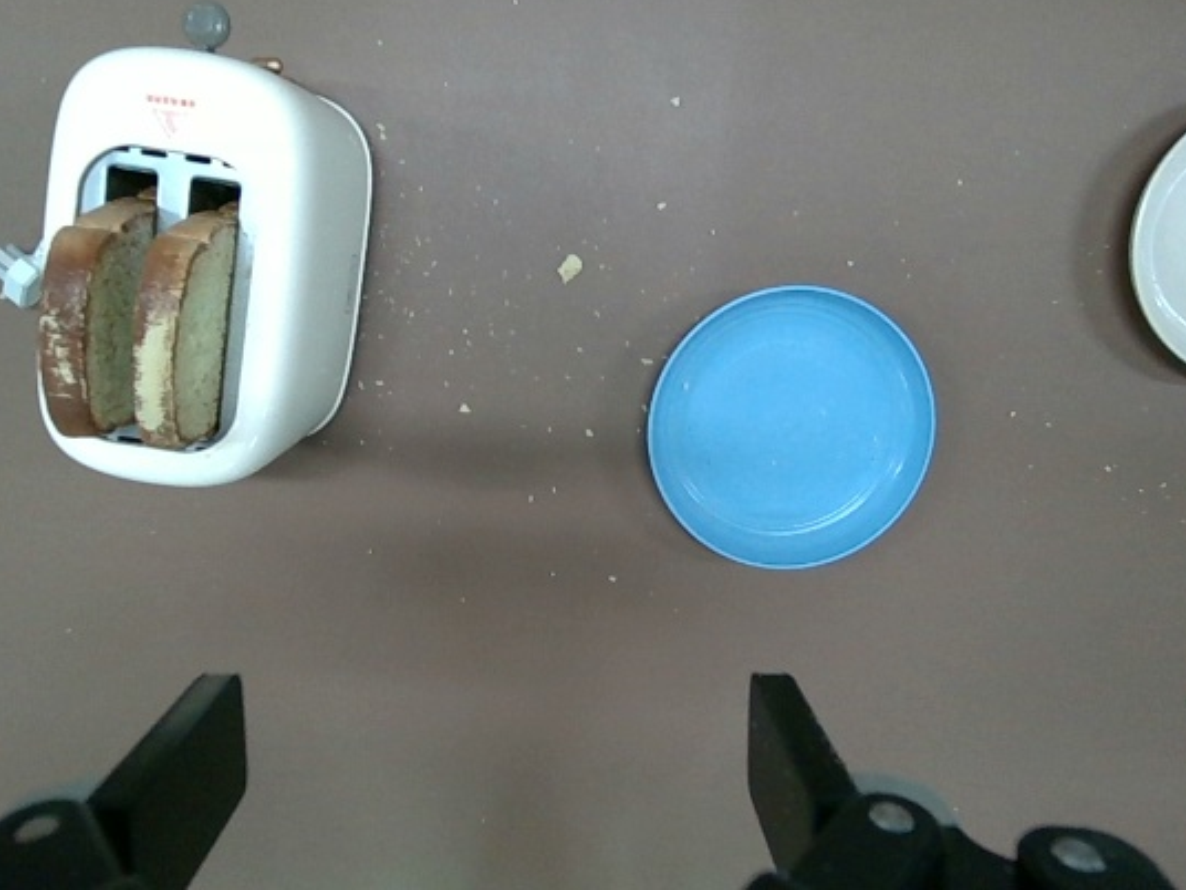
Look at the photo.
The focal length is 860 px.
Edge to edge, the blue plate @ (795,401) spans 0.198m.
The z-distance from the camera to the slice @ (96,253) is 0.367m.
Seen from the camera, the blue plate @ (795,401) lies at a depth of 0.601m.
